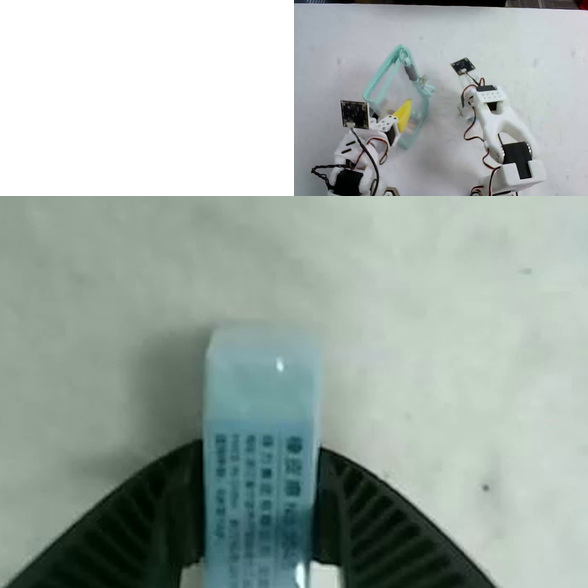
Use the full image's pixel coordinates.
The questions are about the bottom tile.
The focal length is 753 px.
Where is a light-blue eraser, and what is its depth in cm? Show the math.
Position in the image: (262, 552)
Edges: (204, 523), (312, 523)
Apparent span = 312 - 204 = 108 px
True span ≈ 1.6 cm
Depth = focal length × true span / apparent span = 753 × 1.6 / 108 = 11.2 cm
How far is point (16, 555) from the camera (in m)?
0.128
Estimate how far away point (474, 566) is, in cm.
9.7
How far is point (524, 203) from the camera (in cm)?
11.5
